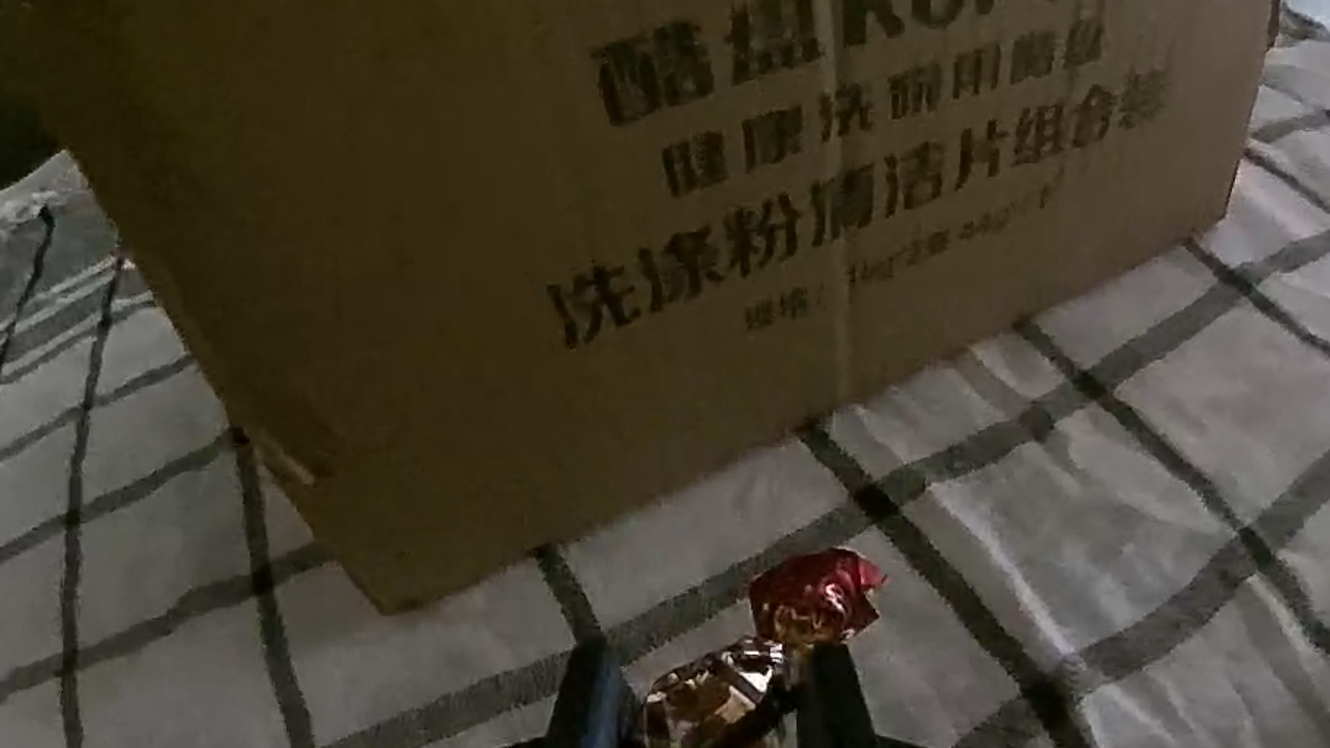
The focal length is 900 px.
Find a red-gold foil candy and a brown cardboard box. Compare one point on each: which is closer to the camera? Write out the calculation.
Red-gold foil candy: pixel (819, 596), depth ≈ 13.4 cm
Brown cardboard box: pixel (567, 69), depth ≈ 10.9 cm
Compare the depths: 10.9 < 13.4
Closer: brown cardboard box
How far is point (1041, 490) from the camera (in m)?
0.166
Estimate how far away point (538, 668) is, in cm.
15.9
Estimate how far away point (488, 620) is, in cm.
16.7
